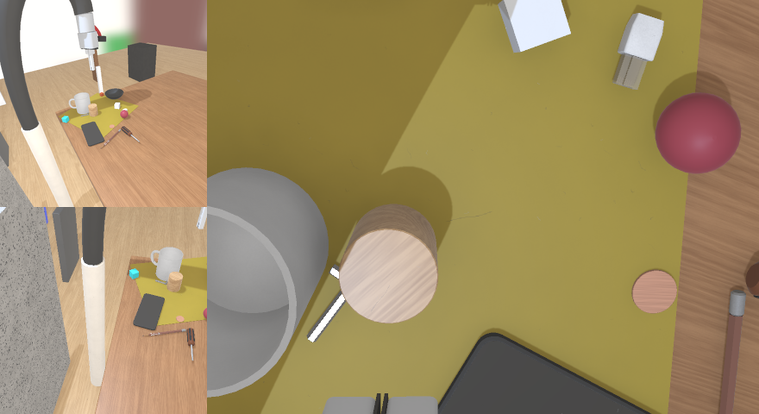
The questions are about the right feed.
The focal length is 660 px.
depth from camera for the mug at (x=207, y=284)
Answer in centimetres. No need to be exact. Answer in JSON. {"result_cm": 34}
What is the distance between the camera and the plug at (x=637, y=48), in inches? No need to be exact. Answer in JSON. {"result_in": 13}
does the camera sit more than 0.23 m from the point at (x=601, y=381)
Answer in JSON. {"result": true}
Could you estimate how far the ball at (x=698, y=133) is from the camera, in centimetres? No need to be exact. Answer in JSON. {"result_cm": 31}
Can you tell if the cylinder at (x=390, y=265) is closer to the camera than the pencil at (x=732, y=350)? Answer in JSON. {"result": true}
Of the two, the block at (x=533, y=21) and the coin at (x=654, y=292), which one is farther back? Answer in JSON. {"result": "coin"}
